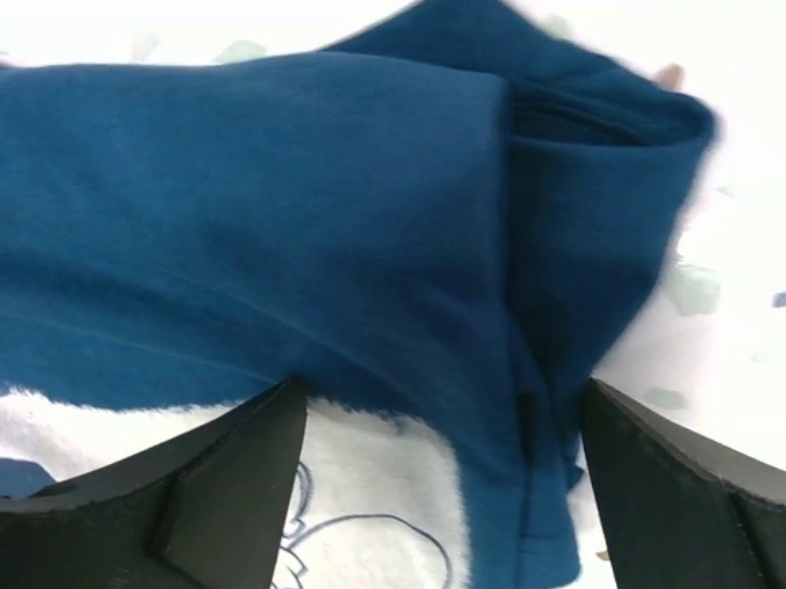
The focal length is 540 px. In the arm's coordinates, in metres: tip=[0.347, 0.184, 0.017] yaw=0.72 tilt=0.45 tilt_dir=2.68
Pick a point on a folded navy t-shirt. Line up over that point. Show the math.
Folded navy t-shirt: at (272, 200)
Going straight down, the gripper lands at: (440, 393)
Error right in the image ≈ -0.027 m
Error up in the image ≈ 0.059 m
Image right, in the arm's axes = (cos(yaw), sin(yaw)) = (cos(0.72), sin(0.72)) = (0.752, 0.659)
Image up, in the arm's axes = (-sin(yaw), cos(yaw)) = (-0.659, 0.752)
Move = error right × image right + error up × image up = -0.027 × (0.752, 0.659) + 0.059 × (-0.659, 0.752) = (-0.059, 0.027) m
Goal = tip + move = (0.347, 0.184) + (-0.059, 0.027) = (0.288, 0.211) m
Distance to move = √((-0.059)² + 0.027²) = 0.065 m
Lined up to begin with (within 0.02 m)? 0.065 ≥ 0.02, so no
